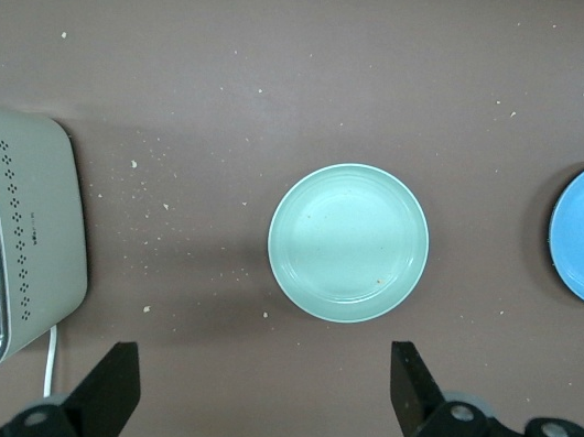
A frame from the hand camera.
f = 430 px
Question: If the camera pans left, does the toaster leave the frame earlier or later than whatever is at the centre right now?
Answer: later

Question: If the camera were rotated 180 degrees about its viewing axis, would the toaster appear to the left of the gripper?
Answer: no

